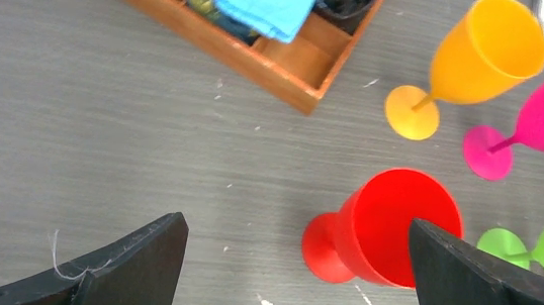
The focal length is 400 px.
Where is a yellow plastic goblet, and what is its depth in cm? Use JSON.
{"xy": [494, 51], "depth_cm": 39.5}
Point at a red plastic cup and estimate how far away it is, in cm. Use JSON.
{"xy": [379, 256], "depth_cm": 33.6}
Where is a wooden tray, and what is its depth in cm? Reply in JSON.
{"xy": [316, 62], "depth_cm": 47.8}
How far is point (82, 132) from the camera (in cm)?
39.2
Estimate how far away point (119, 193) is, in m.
0.386
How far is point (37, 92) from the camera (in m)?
0.392
